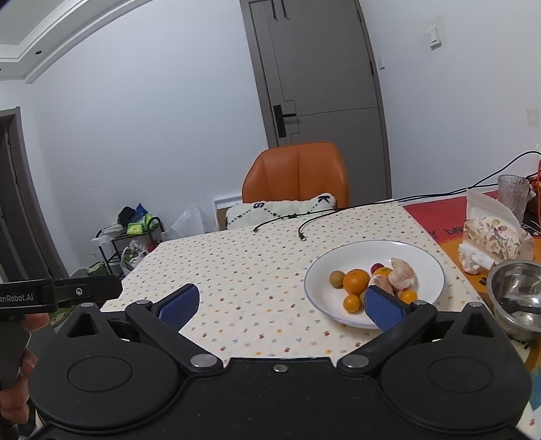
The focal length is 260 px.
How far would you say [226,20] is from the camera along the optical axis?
1.47 meters

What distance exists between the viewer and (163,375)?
48mm

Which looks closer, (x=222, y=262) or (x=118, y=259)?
(x=222, y=262)

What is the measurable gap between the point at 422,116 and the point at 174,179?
1760mm

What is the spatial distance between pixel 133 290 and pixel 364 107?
1792 mm

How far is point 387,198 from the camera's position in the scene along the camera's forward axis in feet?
6.17

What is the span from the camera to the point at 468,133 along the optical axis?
0.78m

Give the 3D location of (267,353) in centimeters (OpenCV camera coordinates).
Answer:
(-0.5, 16.8, 29.7)

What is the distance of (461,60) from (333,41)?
109.8cm

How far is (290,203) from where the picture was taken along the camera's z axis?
1031 mm

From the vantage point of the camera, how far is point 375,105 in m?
1.64

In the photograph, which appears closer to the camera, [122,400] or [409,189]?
[122,400]

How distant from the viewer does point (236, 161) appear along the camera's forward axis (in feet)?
6.09

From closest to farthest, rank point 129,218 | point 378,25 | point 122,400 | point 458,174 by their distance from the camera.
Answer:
point 122,400, point 458,174, point 378,25, point 129,218

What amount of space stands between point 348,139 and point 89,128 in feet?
7.15

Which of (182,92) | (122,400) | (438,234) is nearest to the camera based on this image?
(122,400)

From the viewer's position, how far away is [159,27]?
147.9cm

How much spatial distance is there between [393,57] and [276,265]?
1.51 metres

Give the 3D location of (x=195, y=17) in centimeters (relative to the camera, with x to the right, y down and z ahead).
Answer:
(-58.7, -152.8, 145.8)

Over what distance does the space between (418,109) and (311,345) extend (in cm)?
136.6

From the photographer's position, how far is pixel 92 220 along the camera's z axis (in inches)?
81.95

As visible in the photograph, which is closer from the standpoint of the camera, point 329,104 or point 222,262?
point 222,262

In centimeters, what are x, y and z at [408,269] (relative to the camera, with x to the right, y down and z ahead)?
(20.3, 7.2, 33.9)
